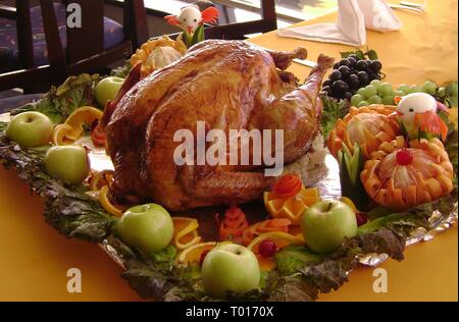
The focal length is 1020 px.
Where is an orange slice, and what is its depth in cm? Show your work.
Pixel: (291, 204)
Edge pixels: (266, 208), (319, 199)
Span in pixels = √((319 - 266)² + (208 - 199)²) = 54 px
True span ≈ 7.5 cm
Depth = focal length · true span / span in pixels = 1020 · 7.5 / 54 = 141.7 cm
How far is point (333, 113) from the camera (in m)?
1.744
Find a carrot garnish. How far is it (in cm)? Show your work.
Pixel: (233, 224)
Edge pixels: (224, 239), (240, 209)
Span in pixels = √((240 - 224)² + (239 - 209)²) = 34 px
True span ≈ 4.8 cm
Depth = focal length · true span / span in pixels = 1020 · 4.8 / 34 = 144.0 cm
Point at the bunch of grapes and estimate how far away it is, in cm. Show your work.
Pixel: (388, 93)
Edge pixels: (351, 98), (437, 87)
Span in pixels = √((437 - 351)² + (98 - 87)²) = 87 px
True span ≈ 14.6 cm
Depth = focal length · true span / span in pixels = 1020 · 14.6 / 87 = 171.2 cm
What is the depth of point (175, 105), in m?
1.426
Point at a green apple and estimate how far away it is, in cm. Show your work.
Pixel: (230, 270)
Edge pixels: (201, 276), (258, 265)
Span in pixels = √((258 - 201)² + (276 - 265)²) = 58 px
True span ≈ 7.2 cm
Depth = focal length · true span / span in pixels = 1020 · 7.2 / 58 = 126.6 cm
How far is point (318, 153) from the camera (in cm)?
155.1
